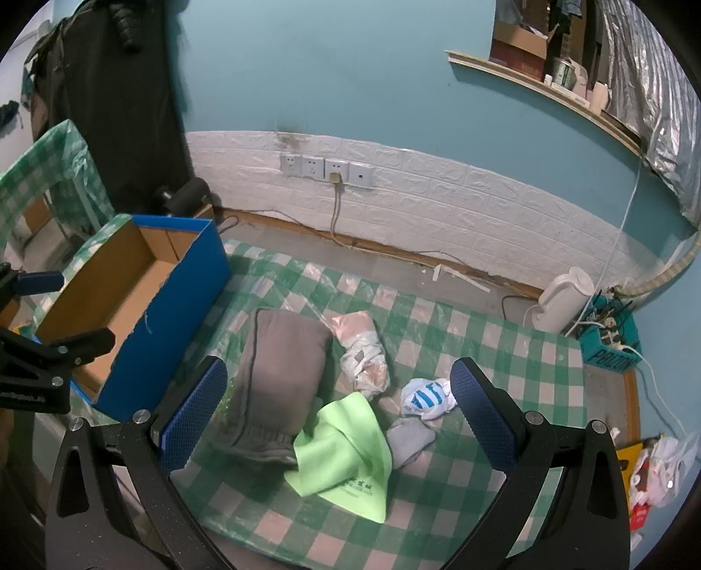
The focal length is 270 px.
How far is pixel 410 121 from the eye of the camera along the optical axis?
0.648 metres

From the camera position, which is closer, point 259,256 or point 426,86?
point 259,256

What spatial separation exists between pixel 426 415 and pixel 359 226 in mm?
801

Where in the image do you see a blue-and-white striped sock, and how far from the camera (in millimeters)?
(426, 396), 277 millimeters

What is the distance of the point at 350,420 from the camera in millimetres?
252

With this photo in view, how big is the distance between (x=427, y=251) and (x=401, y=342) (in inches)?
26.28

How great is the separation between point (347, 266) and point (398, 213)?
0.881ft

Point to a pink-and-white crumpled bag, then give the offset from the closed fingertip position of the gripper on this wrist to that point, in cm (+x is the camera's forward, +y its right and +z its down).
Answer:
[364, 351], offset (18.8, 2.9, 4.4)

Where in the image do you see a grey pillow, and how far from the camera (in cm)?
(280, 372), 28.6 cm

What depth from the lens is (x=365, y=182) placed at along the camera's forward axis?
84.6 cm

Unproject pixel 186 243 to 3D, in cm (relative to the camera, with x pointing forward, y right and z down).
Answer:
(41.5, -26.6, -7.0)

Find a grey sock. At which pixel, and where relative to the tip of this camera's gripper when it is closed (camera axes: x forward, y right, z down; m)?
(408, 438), offset (0.125, 0.074, 0.133)

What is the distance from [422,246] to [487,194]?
316 mm

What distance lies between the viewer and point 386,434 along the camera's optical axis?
0.257m

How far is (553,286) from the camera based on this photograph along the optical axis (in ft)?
2.137

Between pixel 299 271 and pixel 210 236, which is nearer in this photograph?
pixel 210 236

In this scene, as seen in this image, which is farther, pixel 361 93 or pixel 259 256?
pixel 361 93

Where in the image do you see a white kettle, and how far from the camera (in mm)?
(564, 303), 650 mm

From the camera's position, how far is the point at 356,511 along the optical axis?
8.57 inches

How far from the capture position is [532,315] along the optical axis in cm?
82.4

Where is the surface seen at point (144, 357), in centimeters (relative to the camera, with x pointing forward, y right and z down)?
(24.9, -22.8, 8.6)

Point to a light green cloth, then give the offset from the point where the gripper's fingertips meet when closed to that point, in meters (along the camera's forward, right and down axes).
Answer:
(345,460), offset (0.095, 0.005, 0.135)

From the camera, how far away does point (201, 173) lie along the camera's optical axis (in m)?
1.048
